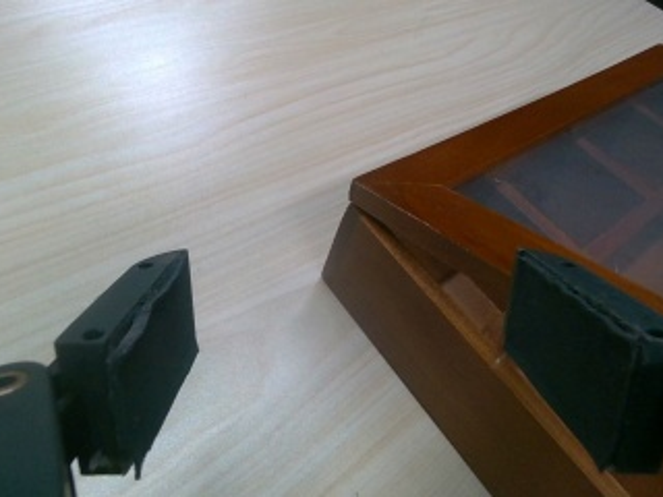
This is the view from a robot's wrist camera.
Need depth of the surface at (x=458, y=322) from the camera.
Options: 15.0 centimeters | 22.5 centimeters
15.0 centimeters
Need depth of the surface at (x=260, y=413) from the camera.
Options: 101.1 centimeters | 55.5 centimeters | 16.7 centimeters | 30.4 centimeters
16.7 centimeters
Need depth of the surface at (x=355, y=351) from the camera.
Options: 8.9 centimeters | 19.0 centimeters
19.0 centimeters
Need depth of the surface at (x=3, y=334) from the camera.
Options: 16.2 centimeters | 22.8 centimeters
16.2 centimeters
